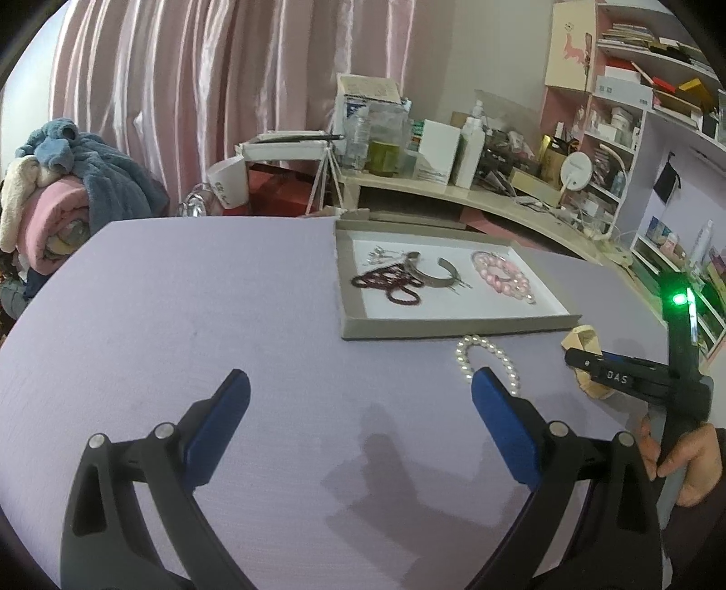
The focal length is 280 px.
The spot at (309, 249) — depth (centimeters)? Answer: about 34.8 centimeters
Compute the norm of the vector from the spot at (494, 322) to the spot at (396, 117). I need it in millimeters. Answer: about 678 millimeters
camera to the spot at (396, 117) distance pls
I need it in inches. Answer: about 26.3 inches
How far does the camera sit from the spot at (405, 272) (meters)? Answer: about 0.326 meters
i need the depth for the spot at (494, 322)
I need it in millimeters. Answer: about 246 millimeters
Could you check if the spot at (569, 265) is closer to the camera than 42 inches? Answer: yes
